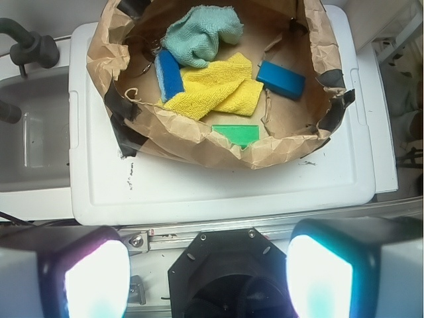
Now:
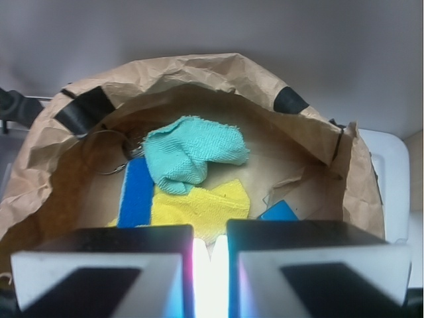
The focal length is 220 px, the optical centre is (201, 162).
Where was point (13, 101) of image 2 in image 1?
[34, 40]
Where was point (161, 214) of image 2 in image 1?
[192, 87]
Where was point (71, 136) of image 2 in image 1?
[130, 20]
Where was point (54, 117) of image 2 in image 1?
[117, 7]
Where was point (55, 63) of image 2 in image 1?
out of view
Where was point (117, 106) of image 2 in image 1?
[151, 1]
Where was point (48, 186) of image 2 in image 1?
[126, 55]
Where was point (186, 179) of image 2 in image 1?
[205, 53]
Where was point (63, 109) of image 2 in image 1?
[121, 1]
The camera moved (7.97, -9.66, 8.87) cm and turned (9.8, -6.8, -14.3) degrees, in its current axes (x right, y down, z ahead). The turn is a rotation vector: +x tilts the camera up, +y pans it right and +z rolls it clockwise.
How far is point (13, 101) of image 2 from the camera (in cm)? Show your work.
Match in image 1: (34, 40)
Lens distortion: too large to triangulate
Depth by eye: about 26.0 cm
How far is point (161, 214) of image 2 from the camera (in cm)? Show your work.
Match in image 1: (192, 87)
Lens distortion: small
With the camera's turn undone = (192, 87) rotated by (-9.8, 6.8, 14.3) degrees = (231, 130)
Disparity in y = 130 - 214 = -84 px
Pixels from centre = 130 - 162 = -32 px
Depth = (focal length * move down - pixels from centre * move ahead) / disparity = (220 * (-9.66) - (-32) * 8.87) / (-84) = (-2125.2 - (-283.84)) / (-84) = -1841.36 / (-84) = 21.9 cm
